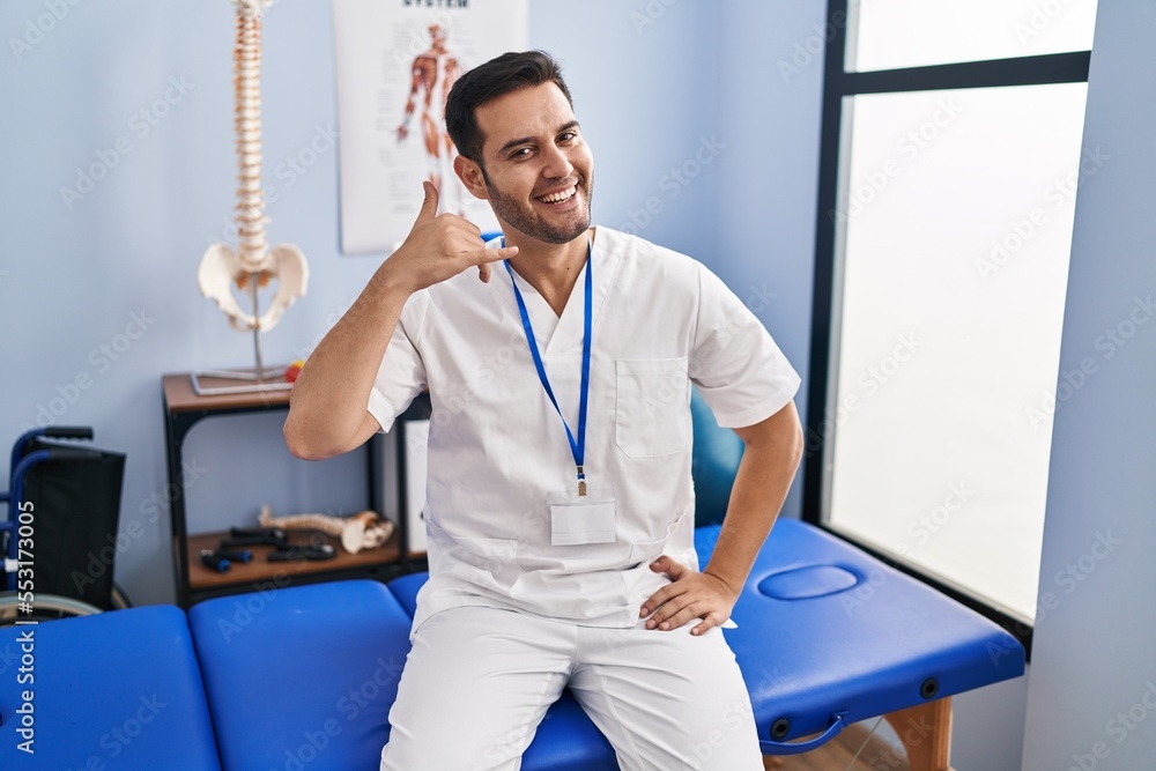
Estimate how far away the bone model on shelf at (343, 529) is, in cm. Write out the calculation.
Opposite edges: (259, 525), (393, 531)
Physical span ≈ 38.6 cm
Span in the image = √((393 − 259)² + (531 − 525)²) = 134 px
Focal length ≈ 1060 px
Distance = focal length × physical span / span in the image = 1060 × 38.6 / 134 = 305.3 cm
